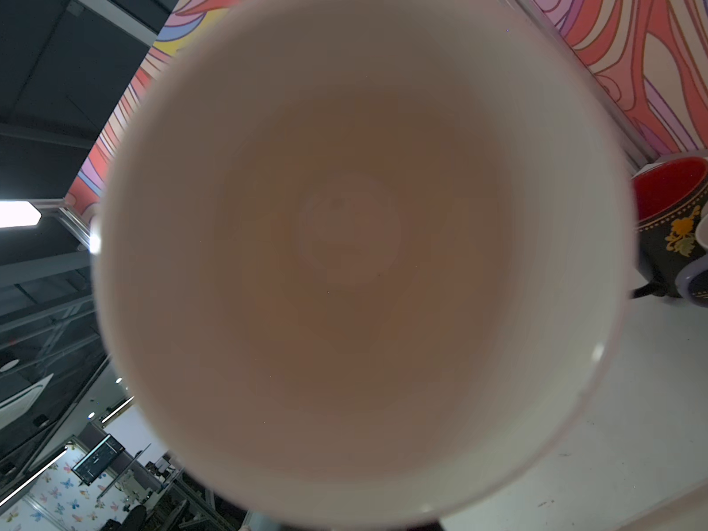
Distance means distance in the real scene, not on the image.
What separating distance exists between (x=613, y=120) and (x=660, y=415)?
22.58 inches

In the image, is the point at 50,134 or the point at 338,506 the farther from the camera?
the point at 50,134

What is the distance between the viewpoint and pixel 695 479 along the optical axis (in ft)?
0.788

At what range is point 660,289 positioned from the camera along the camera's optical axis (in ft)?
1.153

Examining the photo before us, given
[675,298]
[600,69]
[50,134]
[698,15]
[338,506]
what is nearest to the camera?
[338,506]

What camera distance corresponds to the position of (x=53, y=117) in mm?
2564

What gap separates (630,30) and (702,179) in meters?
0.348

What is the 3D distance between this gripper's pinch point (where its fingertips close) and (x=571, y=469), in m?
0.350

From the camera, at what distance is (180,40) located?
66.6cm

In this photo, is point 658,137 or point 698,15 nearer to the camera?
point 698,15

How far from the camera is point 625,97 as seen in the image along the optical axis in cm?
57.0

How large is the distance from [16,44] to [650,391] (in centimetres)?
371.7

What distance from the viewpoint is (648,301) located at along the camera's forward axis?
37.7 centimetres

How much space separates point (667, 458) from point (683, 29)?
1.750 ft

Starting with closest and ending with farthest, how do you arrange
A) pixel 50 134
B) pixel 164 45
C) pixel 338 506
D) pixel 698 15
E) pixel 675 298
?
pixel 338 506
pixel 675 298
pixel 698 15
pixel 164 45
pixel 50 134

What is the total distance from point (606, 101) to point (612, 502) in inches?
26.27

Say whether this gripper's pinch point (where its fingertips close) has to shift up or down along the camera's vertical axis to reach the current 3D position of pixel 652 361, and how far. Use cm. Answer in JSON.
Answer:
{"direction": "down", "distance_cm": 4.7}

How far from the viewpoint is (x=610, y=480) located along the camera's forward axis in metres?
0.281

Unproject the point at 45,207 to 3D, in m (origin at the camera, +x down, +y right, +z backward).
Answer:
(-0.133, -0.748, -0.713)

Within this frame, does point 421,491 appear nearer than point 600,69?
Yes

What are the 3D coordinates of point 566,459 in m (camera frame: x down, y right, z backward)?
(0.196, 0.229, -0.323)

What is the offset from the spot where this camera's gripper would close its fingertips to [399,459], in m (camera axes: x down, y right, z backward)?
(-0.007, 0.013, 0.023)

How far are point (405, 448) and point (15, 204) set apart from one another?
0.980 metres

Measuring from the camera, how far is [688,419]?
269mm

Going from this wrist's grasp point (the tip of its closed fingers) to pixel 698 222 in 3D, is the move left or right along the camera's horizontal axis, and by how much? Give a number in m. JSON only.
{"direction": "right", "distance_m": 0.345}

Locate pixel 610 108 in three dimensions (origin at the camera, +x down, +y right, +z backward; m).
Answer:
(-0.297, 0.517, -0.601)

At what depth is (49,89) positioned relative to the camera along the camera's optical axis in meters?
2.436
